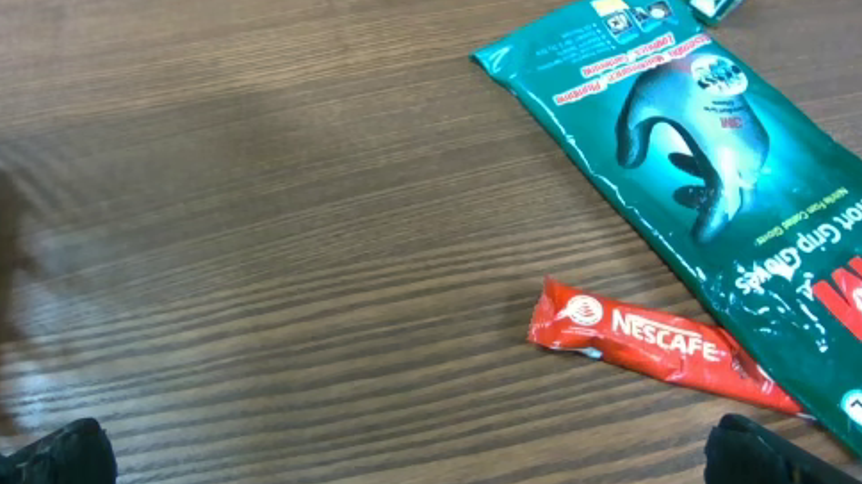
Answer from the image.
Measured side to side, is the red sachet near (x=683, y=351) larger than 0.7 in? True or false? true
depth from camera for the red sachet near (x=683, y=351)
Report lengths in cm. The camera is 24.4 cm from the red sachet near (x=683, y=351).
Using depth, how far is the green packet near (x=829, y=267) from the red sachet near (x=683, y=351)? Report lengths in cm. That's roughly 8.5 cm.
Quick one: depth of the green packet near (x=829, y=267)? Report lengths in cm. Estimated at 26.1 cm.
